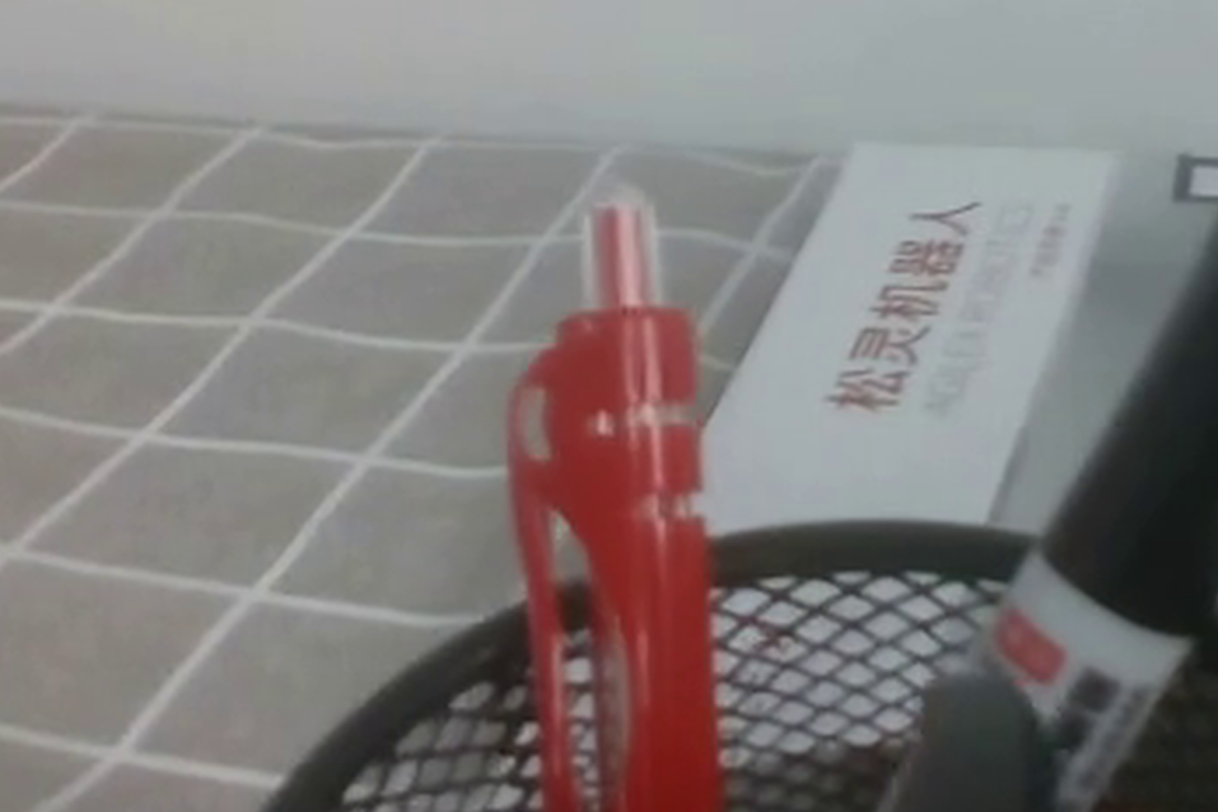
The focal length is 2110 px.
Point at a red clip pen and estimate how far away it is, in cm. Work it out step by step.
Pixel: (603, 428)
Endpoints: (538, 682), (712, 671)
Apparent size = sqrt((712 - 538)^2 + (682 - 671)^2) = 174 px
Actual size: about 1.5 cm
Depth = focal length * actual size / apparent size = 2110 * 1.5 / 174 = 18.2 cm
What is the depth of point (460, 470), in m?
0.381
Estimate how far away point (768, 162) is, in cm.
47.2
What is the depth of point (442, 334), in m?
0.423
